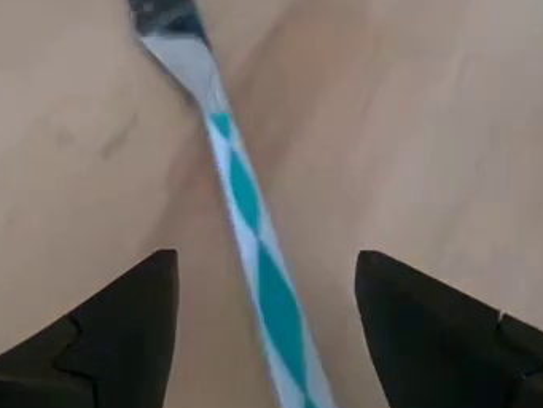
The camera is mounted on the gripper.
Q1. I want to know the distance between the gripper fingertips and the slim knife at x=244, y=200. [inches] No need to be exact.
A1. That's about 1 inch.

